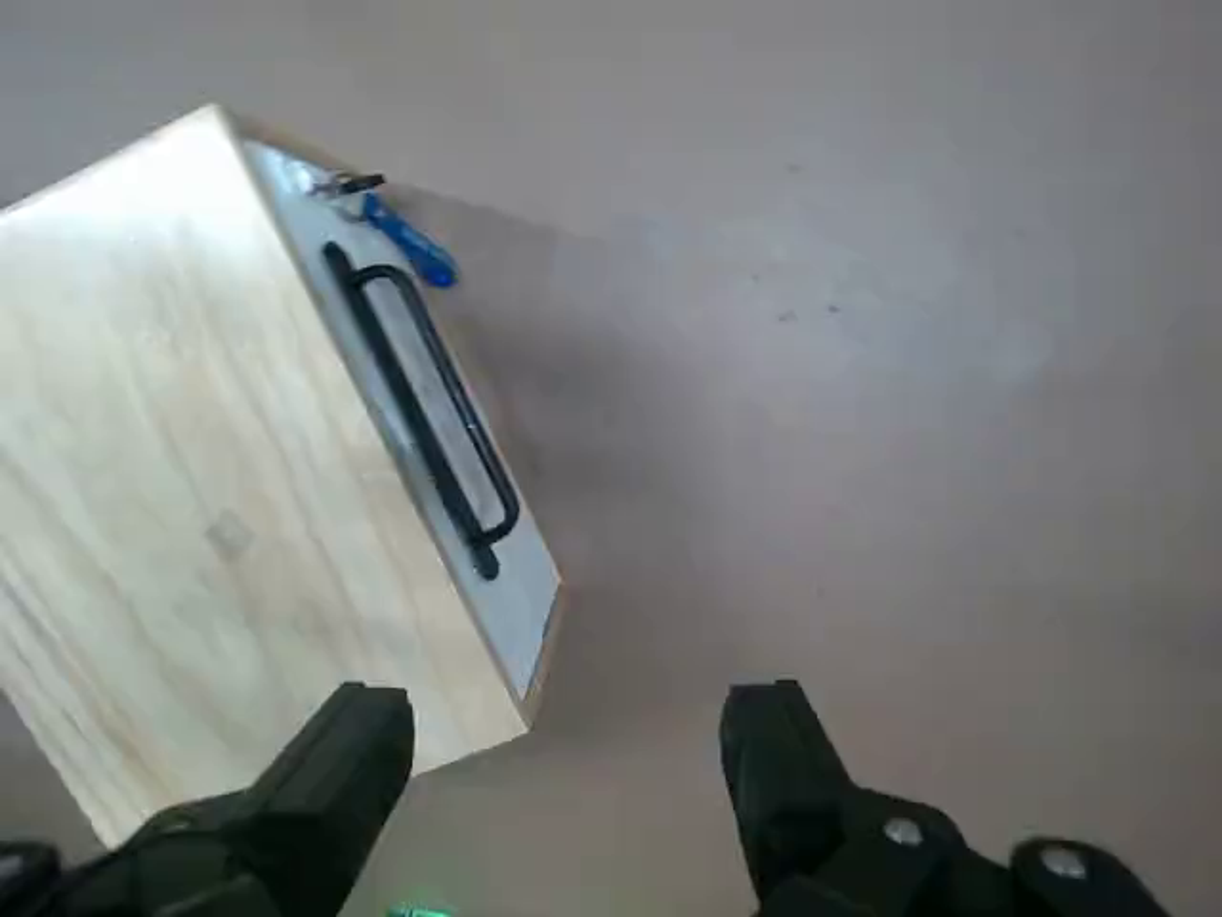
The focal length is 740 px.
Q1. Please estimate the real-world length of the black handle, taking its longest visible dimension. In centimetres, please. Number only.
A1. 16.5

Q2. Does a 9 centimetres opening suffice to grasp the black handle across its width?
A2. Yes

